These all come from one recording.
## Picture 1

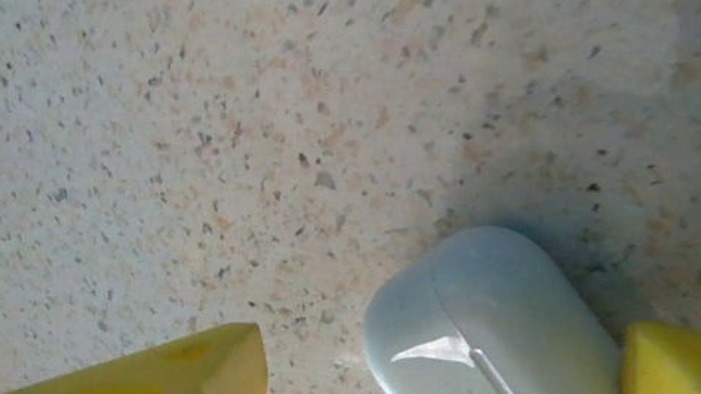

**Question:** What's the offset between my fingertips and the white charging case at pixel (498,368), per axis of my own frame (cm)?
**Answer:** 0.9 right, 0.4 down, 0.0 forward

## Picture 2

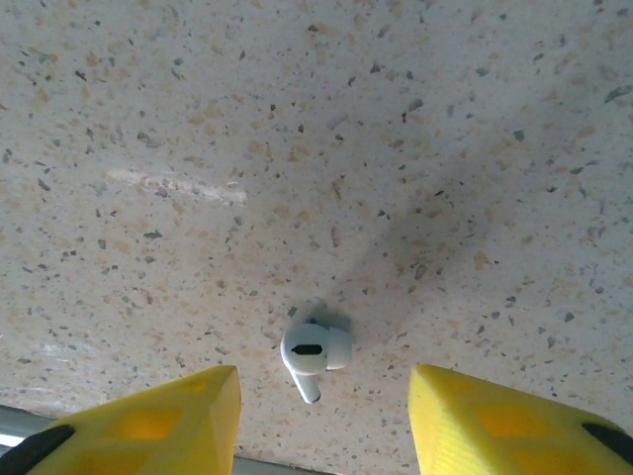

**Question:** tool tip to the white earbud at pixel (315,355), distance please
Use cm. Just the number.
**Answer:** 2.3

